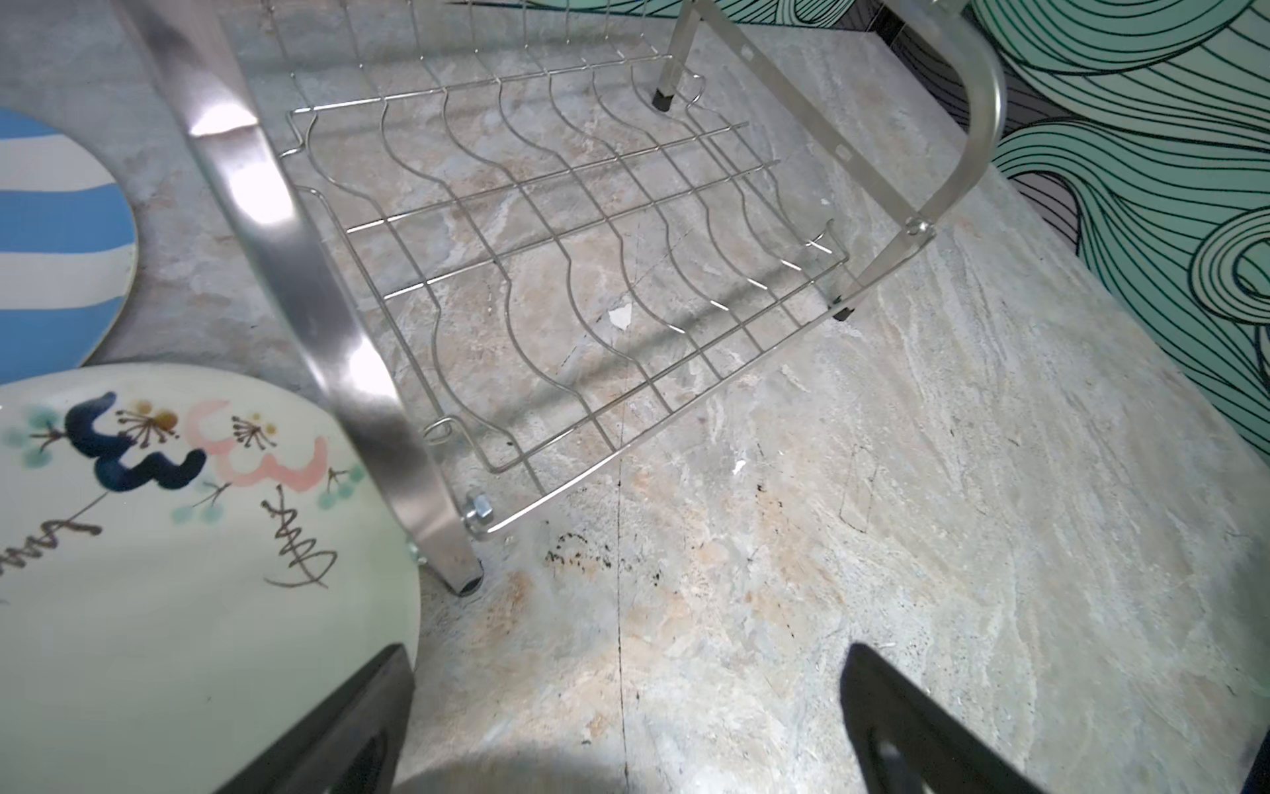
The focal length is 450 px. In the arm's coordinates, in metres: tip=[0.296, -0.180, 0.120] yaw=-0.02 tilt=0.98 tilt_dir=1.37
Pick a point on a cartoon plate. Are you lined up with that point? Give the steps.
Cartoon plate: pixel (172, 550)
Where the gripper would land, going straight down: (553, 666)
Offset right in the picture ≈ -0.146 m
Offset up in the picture ≈ 0.037 m
Picture right, in the arm's axes = (cos(yaw), sin(yaw)) = (cos(-0.02), sin(-0.02)) = (1.000, -0.020)
Picture up, in the arm's axes = (-sin(yaw), cos(yaw)) = (0.020, 1.000)
Move = offset right × picture right + offset up × picture up = -0.146 × (1.000, -0.020) + 0.037 × (0.020, 1.000) = (-0.145, 0.040) m
Goal = tip + move = (0.296, -0.180) + (-0.145, 0.040) = (0.151, -0.140) m
Length of the move = √((-0.145)² + 0.040²) = 0.150 m
Lined up (within 0.02 m)? 0.150 ≥ 0.02, so no
